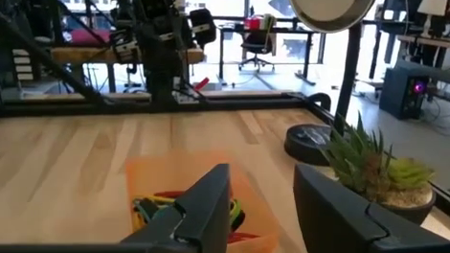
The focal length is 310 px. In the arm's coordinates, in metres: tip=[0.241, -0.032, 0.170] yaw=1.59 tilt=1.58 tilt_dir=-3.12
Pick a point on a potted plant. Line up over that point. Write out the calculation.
Potted plant: pixel (389, 178)
Where the gripper would land: below the image
Error right in the image ≈ 0.157 m
Error up in the image ≈ 0.211 m
Image right, in the arm's axes = (cos(yaw), sin(yaw)) = (cos(1.59), sin(1.59)) = (-0.019, 1.000)
Image up, in the arm's axes = (-sin(yaw), cos(yaw)) = (-1.000, -0.019)
Move = error right · image right + error up · image up = 0.157 · (-0.019, 1.000) + 0.211 · (-1.000, -0.019) = (-0.214, 0.153) m
Goal = tip + move = (0.241, -0.032) + (-0.214, 0.153) = (0.027, 0.121) m
Distance to move = √((-0.214)² + 0.153²) = 0.263 m
Lined up already (within 0.02 m)? 0.263 ≥ 0.02, so no
